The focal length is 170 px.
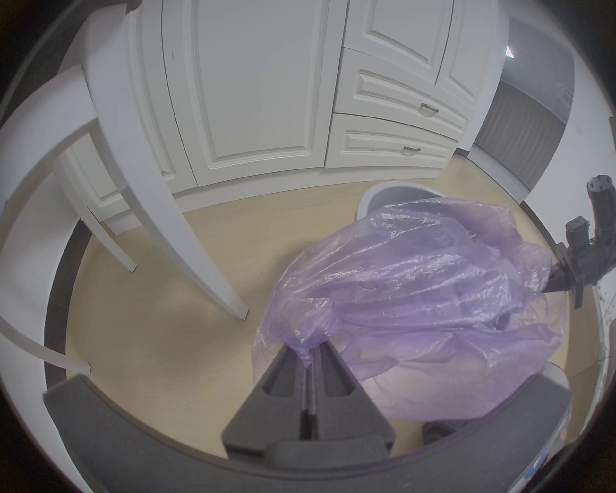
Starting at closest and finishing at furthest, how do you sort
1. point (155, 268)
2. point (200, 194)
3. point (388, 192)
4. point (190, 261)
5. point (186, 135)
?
1. point (190, 261)
2. point (388, 192)
3. point (186, 135)
4. point (155, 268)
5. point (200, 194)

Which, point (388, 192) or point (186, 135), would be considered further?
point (186, 135)

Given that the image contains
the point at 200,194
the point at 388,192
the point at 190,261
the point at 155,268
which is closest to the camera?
the point at 190,261

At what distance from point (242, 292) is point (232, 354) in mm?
130

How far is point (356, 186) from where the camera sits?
24.75 inches

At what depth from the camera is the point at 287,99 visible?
1.066ft

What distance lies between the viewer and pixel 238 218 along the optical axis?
18.63 inches

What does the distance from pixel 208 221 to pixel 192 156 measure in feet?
0.64

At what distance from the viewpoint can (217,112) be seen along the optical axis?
291 millimetres

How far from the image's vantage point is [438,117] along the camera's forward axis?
1.486 feet

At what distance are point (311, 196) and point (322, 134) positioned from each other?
0.20m

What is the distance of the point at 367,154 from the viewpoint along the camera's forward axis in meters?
0.54

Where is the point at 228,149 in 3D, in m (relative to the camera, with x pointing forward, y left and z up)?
(0.375, 0.211, 0.258)

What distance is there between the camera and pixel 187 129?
29.0 cm

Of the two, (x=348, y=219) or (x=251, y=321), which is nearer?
(x=251, y=321)

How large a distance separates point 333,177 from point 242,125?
0.36 meters

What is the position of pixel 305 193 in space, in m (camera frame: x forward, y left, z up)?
(0.569, 0.007, 0.191)

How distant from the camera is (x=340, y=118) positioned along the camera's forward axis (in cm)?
40.4

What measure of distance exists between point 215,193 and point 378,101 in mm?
581

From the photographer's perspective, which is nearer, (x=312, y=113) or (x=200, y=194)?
(x=312, y=113)

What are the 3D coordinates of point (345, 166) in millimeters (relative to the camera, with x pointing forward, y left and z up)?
(549, -135, 288)

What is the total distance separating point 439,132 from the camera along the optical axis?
1.696 feet

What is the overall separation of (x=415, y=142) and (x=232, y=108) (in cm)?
67.6
